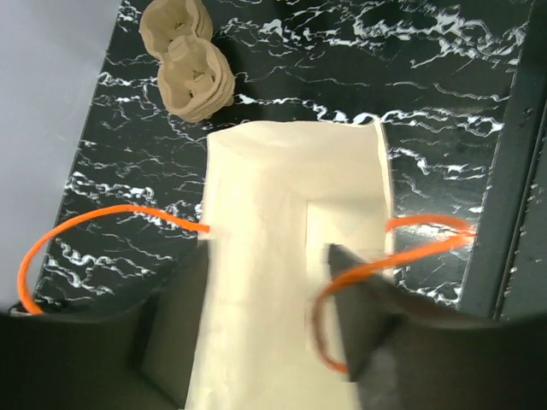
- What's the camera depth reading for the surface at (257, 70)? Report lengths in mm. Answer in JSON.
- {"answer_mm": 534}
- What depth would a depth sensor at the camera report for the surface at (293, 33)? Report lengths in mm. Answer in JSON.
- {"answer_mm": 520}
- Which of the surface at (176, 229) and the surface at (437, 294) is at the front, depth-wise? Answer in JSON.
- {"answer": "surface at (437, 294)"}
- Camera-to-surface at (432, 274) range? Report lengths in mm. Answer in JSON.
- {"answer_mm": 408}
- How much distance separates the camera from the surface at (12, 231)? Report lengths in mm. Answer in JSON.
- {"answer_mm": 583}
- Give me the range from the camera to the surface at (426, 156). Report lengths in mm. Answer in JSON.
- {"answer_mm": 428}
